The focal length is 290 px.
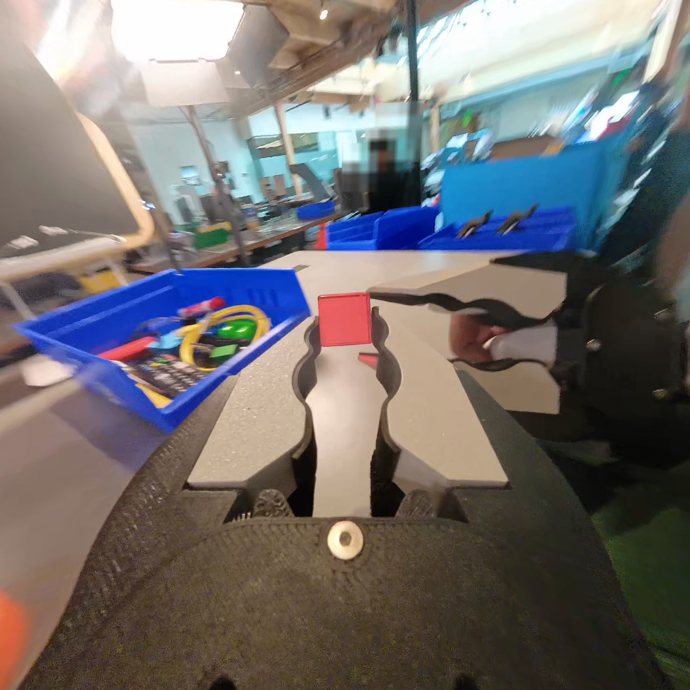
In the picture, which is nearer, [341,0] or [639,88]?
[639,88]

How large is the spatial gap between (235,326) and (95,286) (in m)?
1.72

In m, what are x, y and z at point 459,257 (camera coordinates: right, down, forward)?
(0.237, -0.182, 0.600)

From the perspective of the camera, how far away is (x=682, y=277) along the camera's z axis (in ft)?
3.96

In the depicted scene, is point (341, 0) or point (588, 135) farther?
point (341, 0)

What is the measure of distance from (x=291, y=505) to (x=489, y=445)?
17.5 cm

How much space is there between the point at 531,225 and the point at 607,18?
20.092 ft

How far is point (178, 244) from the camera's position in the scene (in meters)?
1.92

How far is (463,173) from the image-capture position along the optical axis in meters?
0.79

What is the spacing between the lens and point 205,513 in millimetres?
58

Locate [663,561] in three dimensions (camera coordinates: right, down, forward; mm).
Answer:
(155, 106, 141)

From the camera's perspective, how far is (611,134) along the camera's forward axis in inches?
26.50

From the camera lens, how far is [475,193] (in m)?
0.79

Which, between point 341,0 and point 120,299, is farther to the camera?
point 341,0

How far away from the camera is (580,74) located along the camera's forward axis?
4.26 meters

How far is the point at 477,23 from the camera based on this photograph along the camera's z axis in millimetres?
4463

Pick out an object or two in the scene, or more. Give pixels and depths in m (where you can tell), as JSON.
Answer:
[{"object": "open blue plastic bin", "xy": [239, 286], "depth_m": 0.420}, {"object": "flat red square plastic tile", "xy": [344, 320], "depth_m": 0.133}, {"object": "yellow coiled cable", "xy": [224, 329]}, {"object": "pale grey tabletop", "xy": [374, 261], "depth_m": 0.681}]

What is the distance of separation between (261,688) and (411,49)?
179.3 cm
